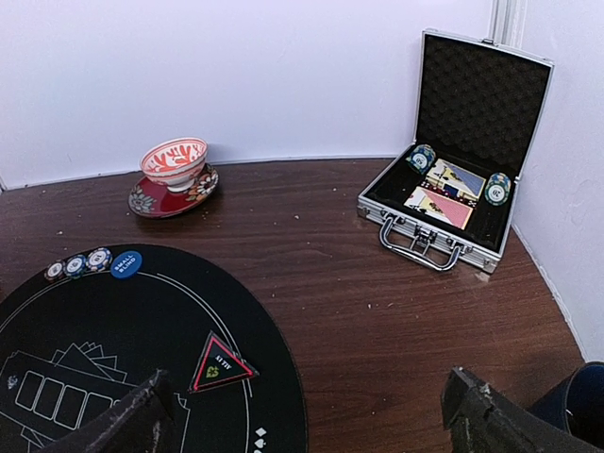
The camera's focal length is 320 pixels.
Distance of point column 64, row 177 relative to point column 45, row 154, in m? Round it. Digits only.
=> 0.08
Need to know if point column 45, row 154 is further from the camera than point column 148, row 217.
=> Yes.
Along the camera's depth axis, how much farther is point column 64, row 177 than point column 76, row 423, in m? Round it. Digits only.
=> 0.39
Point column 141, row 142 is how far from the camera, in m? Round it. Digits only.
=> 0.57
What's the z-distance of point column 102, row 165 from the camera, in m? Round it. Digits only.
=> 0.59
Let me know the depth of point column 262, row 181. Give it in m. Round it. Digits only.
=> 0.53
